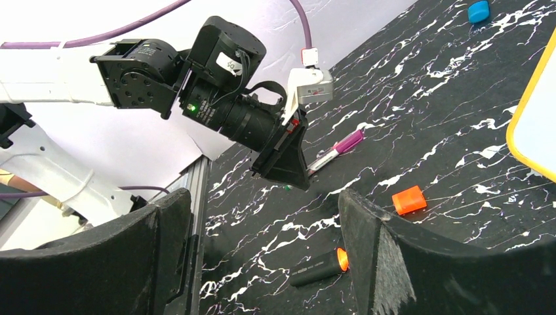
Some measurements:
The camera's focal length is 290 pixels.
How wide should I open the fingers to get around the orange cap at x=410, y=201 (cm)? Answer: 3.2 centimeters.
Give an estimate of the distance between the whiteboard at x=532, y=128 and the orange cap at x=410, y=201. Measure in cm. Answer: 12.6 centimeters.
Estimate how far from the lens the orange cap at x=410, y=201 is. Measure in cm. Answer: 31.4 centimeters.
